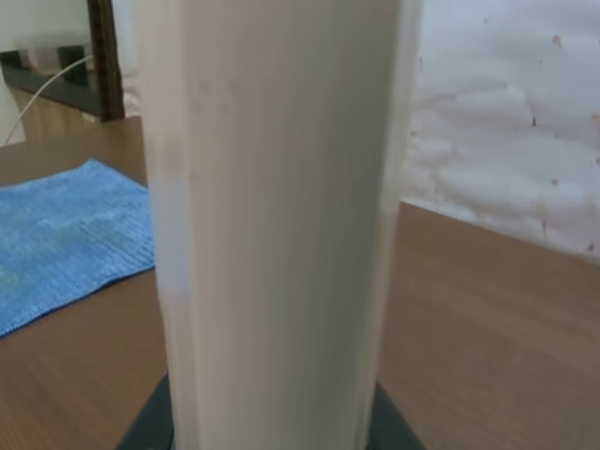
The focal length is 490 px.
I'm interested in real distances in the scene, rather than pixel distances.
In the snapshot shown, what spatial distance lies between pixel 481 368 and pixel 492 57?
27.9 centimetres

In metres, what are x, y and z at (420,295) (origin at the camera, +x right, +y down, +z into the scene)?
(0.096, 0.056, 0.399)

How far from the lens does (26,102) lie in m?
1.44

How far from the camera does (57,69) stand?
53.14 inches

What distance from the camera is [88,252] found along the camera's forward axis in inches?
17.75

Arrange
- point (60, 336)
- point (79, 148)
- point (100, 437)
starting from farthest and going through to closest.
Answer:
point (79, 148)
point (60, 336)
point (100, 437)

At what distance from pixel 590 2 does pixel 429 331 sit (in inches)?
11.19

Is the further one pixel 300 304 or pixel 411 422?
pixel 411 422

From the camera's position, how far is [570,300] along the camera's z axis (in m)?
0.40

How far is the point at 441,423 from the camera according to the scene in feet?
0.95

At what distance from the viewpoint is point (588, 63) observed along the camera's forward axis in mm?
402

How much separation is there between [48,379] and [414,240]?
333 millimetres

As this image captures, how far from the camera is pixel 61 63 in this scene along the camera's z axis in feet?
4.45

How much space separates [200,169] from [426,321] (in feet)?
1.14

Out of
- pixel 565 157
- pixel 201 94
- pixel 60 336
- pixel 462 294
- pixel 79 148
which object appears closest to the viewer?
pixel 201 94

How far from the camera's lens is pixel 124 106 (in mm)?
949

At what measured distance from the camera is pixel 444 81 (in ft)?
1.59

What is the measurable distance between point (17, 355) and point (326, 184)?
14.21 inches

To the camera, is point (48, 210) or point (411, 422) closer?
point (411, 422)

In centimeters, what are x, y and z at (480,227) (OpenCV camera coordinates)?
(18.0, 0.2, 50.3)

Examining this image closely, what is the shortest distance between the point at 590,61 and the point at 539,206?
12.8 centimetres

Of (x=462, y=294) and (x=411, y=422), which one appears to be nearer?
(x=411, y=422)

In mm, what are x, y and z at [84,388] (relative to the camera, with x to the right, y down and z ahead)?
(-139, 105, 307)
